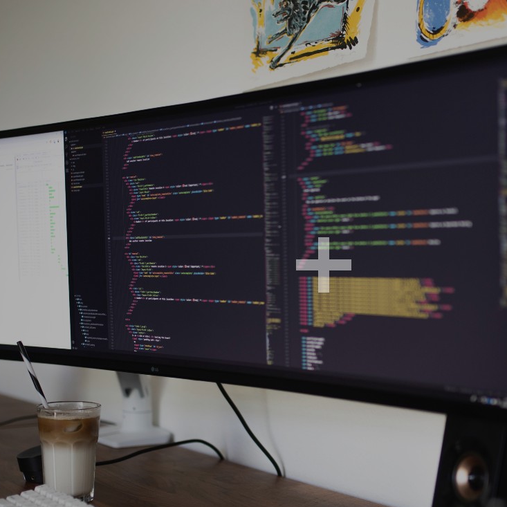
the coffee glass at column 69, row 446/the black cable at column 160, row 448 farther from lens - The black cable
